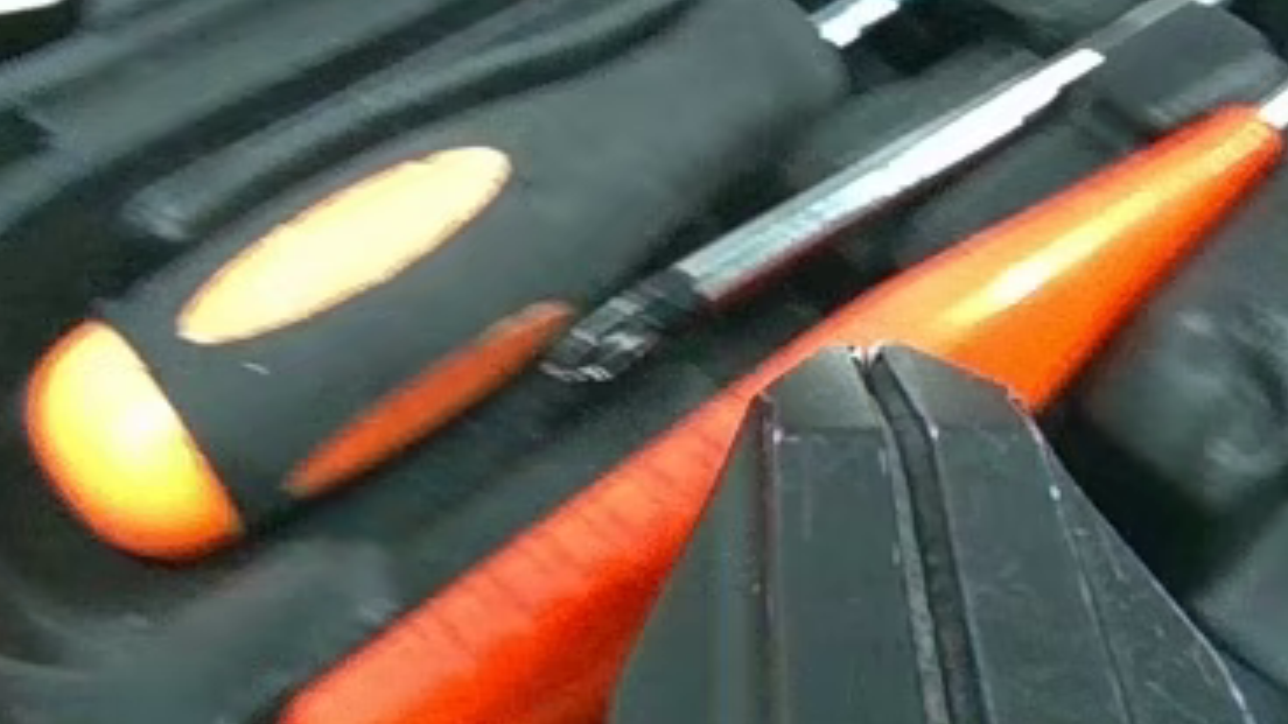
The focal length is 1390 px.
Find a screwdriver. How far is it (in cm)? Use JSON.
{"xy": [386, 292], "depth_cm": 11.2}
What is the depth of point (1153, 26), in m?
0.143
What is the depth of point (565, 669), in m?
0.093
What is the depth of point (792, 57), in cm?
13.6
